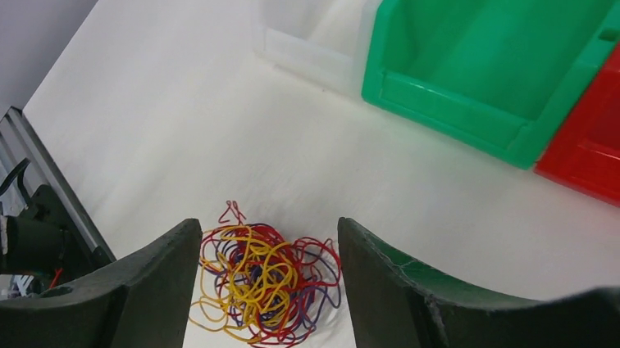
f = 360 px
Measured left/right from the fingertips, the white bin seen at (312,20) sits 42 millimetres right.
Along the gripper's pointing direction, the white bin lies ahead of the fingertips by 262 millimetres.
